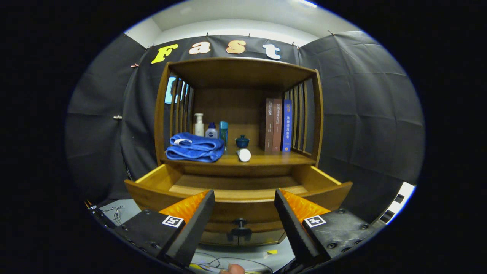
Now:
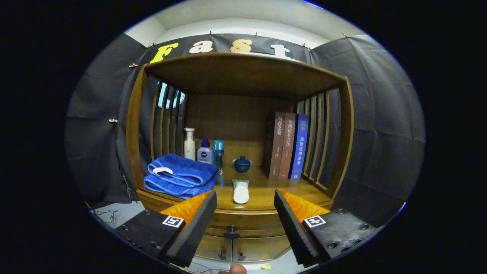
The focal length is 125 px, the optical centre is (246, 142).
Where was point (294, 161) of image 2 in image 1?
[284, 135]
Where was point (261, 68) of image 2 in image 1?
[254, 67]
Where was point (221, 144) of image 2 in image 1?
[225, 124]
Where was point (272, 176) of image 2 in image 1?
[267, 149]
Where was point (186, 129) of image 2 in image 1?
[196, 114]
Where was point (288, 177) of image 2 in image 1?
[280, 150]
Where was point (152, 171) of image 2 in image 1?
[174, 142]
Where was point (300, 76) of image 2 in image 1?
[282, 71]
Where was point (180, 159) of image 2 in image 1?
[194, 135]
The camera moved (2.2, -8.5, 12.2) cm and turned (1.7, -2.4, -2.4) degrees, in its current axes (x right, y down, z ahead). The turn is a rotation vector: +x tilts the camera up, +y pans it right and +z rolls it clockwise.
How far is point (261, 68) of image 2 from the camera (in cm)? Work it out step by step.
Match in image 1: (254, 67)
Lens distortion: too large to triangulate
Depth by eye ≈ 25.5 cm
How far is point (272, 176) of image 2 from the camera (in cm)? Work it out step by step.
Match in image 1: (267, 149)
Lens distortion: too large to triangulate
Depth by eye ≈ 42.3 cm
